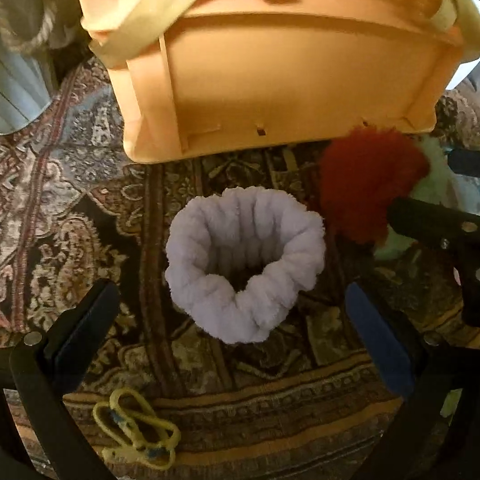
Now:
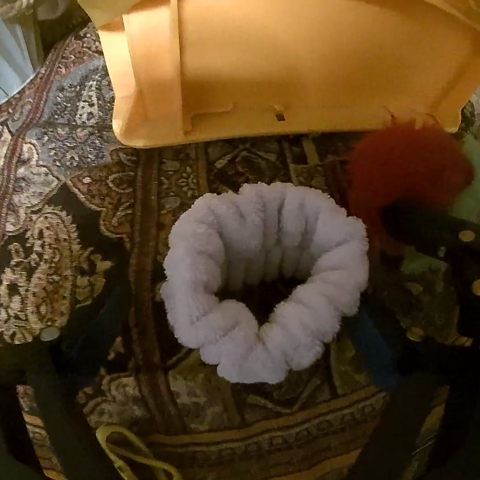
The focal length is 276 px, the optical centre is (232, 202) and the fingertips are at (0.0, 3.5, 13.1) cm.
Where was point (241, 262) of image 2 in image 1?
[227, 251]
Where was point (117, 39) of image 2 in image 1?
[123, 76]
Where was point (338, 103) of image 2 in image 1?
[312, 117]
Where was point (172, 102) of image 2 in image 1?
[170, 126]
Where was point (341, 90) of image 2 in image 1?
[313, 106]
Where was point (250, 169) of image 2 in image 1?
[237, 177]
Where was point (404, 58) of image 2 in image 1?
[367, 72]
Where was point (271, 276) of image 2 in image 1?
[253, 262]
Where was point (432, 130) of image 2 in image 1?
[390, 133]
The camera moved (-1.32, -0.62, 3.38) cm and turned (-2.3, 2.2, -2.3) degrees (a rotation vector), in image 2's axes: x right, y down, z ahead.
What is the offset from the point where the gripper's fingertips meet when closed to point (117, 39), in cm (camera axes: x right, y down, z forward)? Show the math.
Match in image 1: (123, 76)
Lens distortion: too large to triangulate
Depth: about 11.5 cm
Right of the camera: about -5.9 cm
Down from the camera: about -8.3 cm
Offset = (right, down, depth) - fingertips = (-5.9, -8.3, 11.5) - (0.0, 3.5, 13.1) = (-5.9, -11.8, -1.6) cm
Between the fingers? no
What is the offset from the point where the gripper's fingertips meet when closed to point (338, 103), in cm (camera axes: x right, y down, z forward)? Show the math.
Match in image 1: (312, 117)
Lens distortion: too large to triangulate
Depth: about 16.6 cm
Right of the camera: about 7.1 cm
Down from the camera: about -6.6 cm
Offset = (right, down, depth) - fingertips = (7.1, -6.6, 16.6) - (0.0, 3.5, 13.1) = (7.1, -10.1, 3.5) cm
Between the fingers? no
